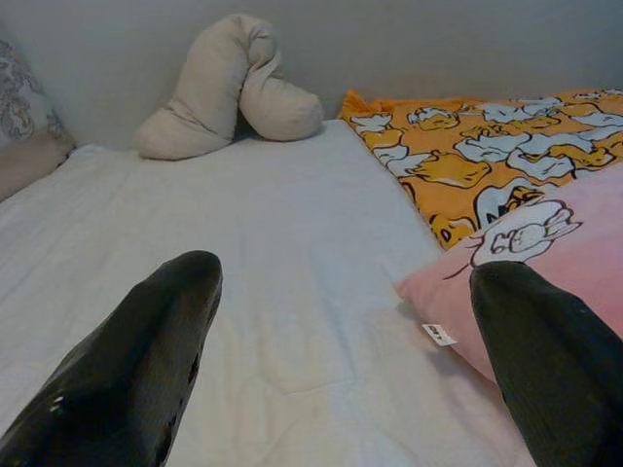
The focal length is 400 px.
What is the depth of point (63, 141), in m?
1.07
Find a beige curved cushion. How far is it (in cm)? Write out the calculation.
Position in the image: (230, 88)
Edges: (212, 25), (231, 140)
Size in the image = sqrt((231 - 212)**2 + (140 - 25)**2) = 117 px
Actual size ~ 26.5 cm
Distance from the camera = focal length * actual size / size in the image = 400 * 26.5 / 117 = 90.6 cm
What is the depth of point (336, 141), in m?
0.93
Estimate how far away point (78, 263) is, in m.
0.56
